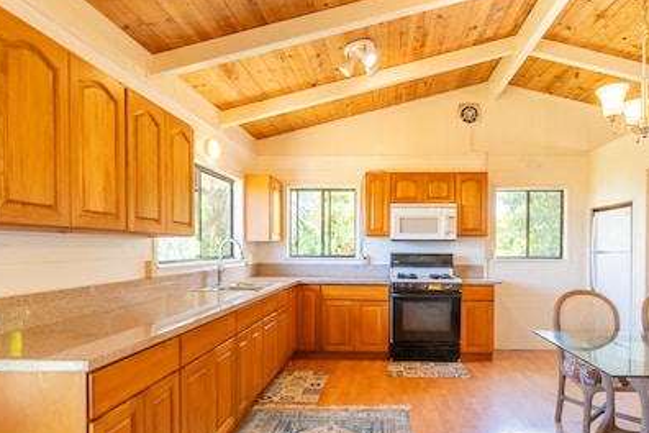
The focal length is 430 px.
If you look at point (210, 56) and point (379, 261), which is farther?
point (379, 261)

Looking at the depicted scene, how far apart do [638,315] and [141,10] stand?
4679mm

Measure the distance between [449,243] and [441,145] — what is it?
1174 mm

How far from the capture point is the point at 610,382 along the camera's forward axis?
207cm

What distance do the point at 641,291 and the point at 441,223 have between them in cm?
203

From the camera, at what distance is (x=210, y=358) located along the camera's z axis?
2295 millimetres

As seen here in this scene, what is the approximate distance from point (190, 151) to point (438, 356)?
310 centimetres

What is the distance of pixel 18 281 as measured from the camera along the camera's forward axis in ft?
6.15

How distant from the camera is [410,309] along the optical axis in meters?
4.32

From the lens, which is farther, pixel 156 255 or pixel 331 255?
pixel 331 255

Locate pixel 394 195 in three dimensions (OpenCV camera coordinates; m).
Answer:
(0.81, -0.21, 4.80)

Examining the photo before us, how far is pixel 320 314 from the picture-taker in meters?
4.50

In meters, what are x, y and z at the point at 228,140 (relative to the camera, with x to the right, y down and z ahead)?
(-0.90, -0.71, 4.37)

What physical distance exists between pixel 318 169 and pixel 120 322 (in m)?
3.41

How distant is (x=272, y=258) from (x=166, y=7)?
311 centimetres

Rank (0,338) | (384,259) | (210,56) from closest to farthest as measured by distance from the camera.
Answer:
(0,338), (210,56), (384,259)

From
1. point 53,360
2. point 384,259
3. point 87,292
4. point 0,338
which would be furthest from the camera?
point 384,259

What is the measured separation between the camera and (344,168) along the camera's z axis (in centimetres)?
515

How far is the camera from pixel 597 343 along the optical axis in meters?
2.21

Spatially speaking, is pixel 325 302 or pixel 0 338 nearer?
pixel 0 338

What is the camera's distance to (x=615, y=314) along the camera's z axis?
267 centimetres

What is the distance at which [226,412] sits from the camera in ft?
8.23

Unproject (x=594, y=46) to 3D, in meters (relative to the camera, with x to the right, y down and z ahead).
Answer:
(2.34, -1.45, 3.61)
